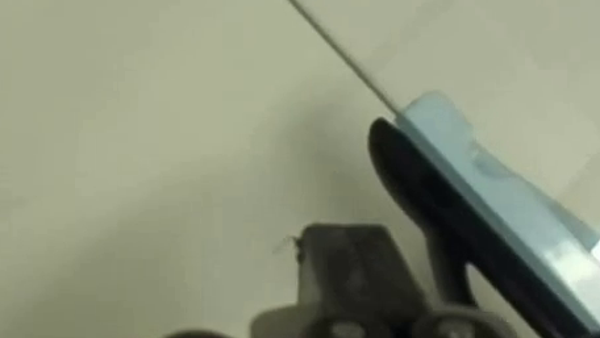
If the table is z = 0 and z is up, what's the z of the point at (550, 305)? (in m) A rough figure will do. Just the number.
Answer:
0.04
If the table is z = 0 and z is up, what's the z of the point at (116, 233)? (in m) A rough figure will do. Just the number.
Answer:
0.00
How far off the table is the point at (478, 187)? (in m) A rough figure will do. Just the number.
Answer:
0.04
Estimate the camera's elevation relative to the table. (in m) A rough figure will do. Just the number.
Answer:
0.22
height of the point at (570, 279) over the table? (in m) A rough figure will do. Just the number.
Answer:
0.04
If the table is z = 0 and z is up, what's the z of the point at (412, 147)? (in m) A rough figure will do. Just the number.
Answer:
0.03
